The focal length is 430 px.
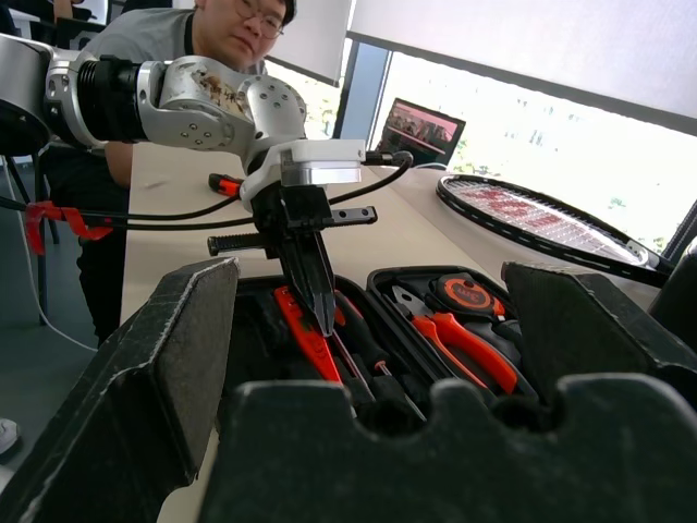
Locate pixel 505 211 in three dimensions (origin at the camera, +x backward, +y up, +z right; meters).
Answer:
(-0.628, 0.069, 0.237)

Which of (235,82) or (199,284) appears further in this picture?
(235,82)

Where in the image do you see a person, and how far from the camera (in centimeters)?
(162,38), 88.3 centimeters

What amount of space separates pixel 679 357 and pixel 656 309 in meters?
0.47

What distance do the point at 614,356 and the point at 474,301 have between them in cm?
31.2

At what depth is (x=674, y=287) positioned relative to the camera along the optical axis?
42.4 cm

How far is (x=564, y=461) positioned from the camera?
1.84 inches

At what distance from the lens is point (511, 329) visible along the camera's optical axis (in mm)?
331

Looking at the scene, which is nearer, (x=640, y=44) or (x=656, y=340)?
(x=656, y=340)

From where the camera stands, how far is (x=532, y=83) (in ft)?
2.57

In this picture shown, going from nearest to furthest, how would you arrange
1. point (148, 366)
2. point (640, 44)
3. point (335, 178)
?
1. point (148, 366)
2. point (335, 178)
3. point (640, 44)

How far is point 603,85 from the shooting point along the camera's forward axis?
0.67m

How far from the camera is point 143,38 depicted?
870 millimetres

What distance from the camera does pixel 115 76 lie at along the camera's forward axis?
298mm

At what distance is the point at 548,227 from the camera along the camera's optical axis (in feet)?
2.01

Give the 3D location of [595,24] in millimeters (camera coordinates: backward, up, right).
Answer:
(-682, 374, 402)

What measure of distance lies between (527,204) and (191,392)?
2.400 ft
